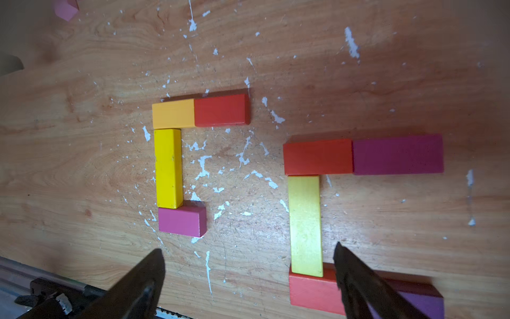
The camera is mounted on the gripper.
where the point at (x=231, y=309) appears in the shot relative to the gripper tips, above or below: below
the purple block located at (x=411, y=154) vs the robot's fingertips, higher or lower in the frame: higher
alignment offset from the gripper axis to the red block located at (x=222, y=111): left by 0.031 m, up by 0.043 m
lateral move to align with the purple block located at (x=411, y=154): right by 0.126 m
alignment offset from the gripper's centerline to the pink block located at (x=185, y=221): left by 0.079 m, down by 0.071 m
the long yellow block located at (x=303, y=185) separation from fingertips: 0.092 m
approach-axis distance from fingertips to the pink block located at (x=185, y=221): 0.095 m
